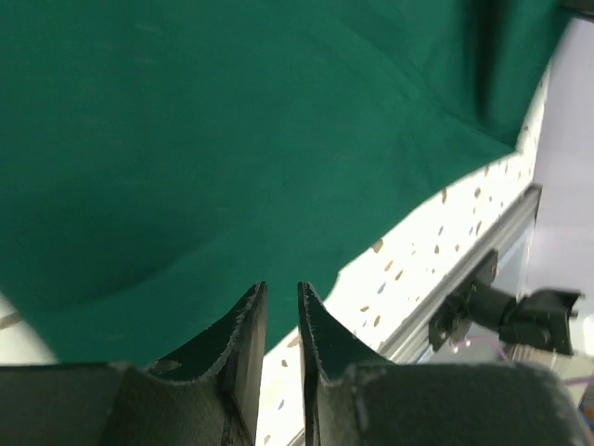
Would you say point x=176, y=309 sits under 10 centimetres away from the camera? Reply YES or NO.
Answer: NO
